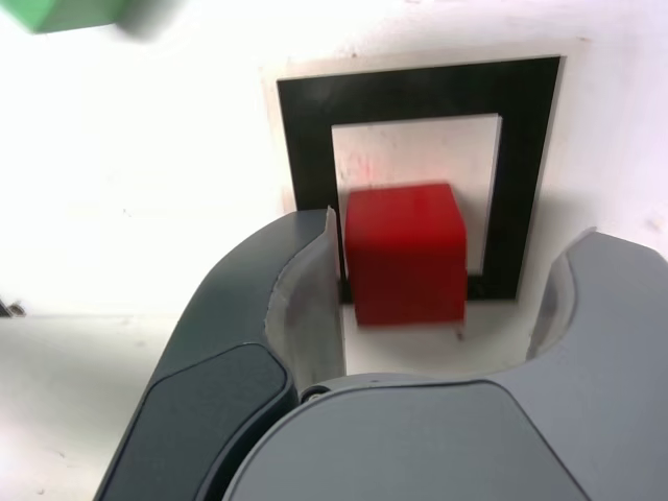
i need the depth for point (543, 270)
(A) 8.5 centimetres
(B) 18.1 centimetres
(B)

Which has the larger depth value, point (382, 16) or point (123, 105)?
(A) point (123, 105)
(B) point (382, 16)
(A)

Tell me the distance from the viewpoint to point (358, 176).
(A) 27.9 centimetres
(B) 16.3 centimetres
(C) 9.5 centimetres
(D) 5.5 centimetres
(B)

